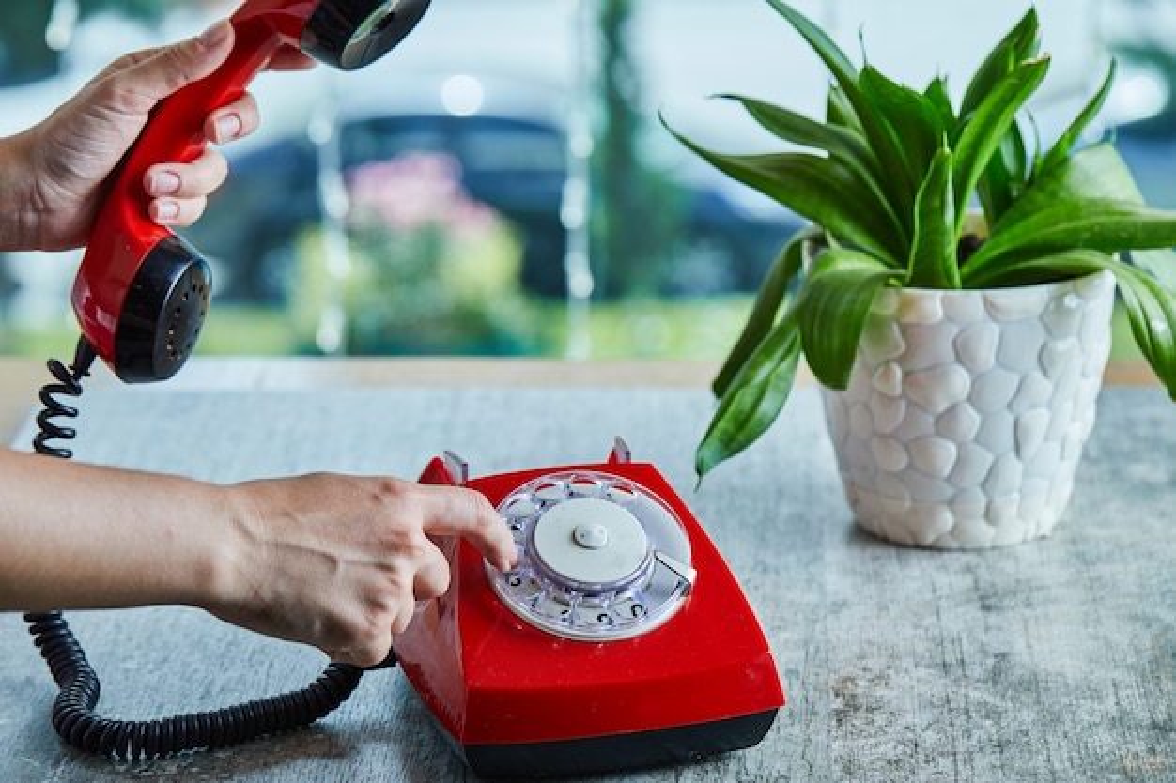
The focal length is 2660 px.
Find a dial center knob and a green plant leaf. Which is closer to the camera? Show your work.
Dial center knob: at (590, 541), depth ≈ 99.7 cm
Green plant leaf: at (818, 196), depth ≈ 112.7 cm
Depths: 99.7 < 112.7
Closer: dial center knob
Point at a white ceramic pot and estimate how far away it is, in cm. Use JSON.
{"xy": [970, 412], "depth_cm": 111.2}
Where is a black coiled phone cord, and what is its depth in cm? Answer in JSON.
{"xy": [85, 676], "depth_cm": 103.5}
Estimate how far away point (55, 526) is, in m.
0.87
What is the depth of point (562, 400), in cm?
132.3
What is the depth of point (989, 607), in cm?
110.3
